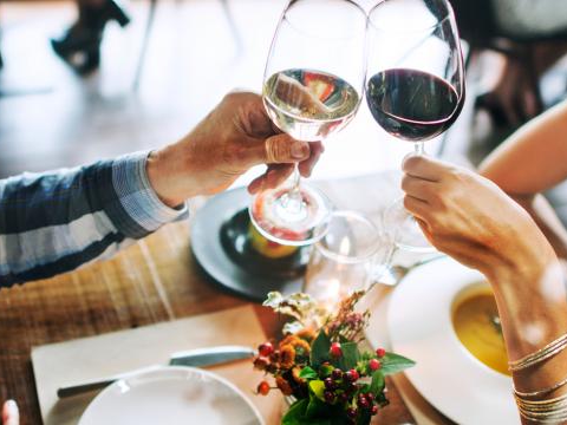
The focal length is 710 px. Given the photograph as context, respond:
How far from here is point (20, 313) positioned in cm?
99

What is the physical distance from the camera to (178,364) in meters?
0.94

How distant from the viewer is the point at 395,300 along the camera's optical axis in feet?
3.43

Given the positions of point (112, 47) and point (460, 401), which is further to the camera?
point (112, 47)

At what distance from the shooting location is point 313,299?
0.97 meters

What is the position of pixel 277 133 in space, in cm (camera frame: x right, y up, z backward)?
(-1, 12, -107)

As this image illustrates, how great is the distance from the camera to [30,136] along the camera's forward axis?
223 centimetres

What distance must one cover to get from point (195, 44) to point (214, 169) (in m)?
1.88

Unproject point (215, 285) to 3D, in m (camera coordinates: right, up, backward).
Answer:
(-0.10, -0.11, -1.06)

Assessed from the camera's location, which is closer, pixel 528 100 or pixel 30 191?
pixel 30 191

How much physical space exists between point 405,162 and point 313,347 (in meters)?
0.26

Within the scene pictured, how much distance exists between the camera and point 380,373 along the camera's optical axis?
79 centimetres

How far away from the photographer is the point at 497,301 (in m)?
0.90

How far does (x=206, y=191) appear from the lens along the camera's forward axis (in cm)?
112

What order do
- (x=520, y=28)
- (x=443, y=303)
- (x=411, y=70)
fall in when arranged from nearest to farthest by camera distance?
(x=411, y=70) < (x=443, y=303) < (x=520, y=28)

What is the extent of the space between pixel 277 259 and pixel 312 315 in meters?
0.21

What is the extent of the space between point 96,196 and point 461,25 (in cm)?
156

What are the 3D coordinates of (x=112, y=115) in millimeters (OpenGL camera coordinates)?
(-571, 326, -2388)

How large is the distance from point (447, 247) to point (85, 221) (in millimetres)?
527

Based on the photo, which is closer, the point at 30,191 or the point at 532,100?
the point at 30,191

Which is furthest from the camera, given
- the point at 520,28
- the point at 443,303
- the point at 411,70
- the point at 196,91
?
the point at 196,91

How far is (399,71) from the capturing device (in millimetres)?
842

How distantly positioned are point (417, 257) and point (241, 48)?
74.0 inches
